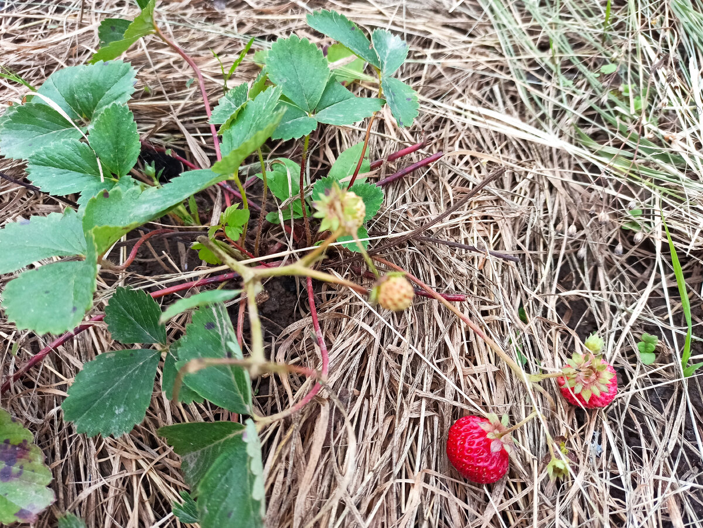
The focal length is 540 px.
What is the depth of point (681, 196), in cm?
27.0
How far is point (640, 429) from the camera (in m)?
0.229
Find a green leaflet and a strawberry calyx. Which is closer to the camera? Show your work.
Green leaflet: pixel (215, 345), depth ≈ 18.2 cm
Strawberry calyx: pixel (587, 375), depth ≈ 21.1 cm
Compare the depths: 18.2 < 21.1
Answer: green leaflet
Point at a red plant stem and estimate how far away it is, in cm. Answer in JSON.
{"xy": [322, 353], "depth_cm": 19.5}
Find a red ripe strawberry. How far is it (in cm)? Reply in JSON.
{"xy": [479, 448], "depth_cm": 19.6}
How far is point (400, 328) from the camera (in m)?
0.228
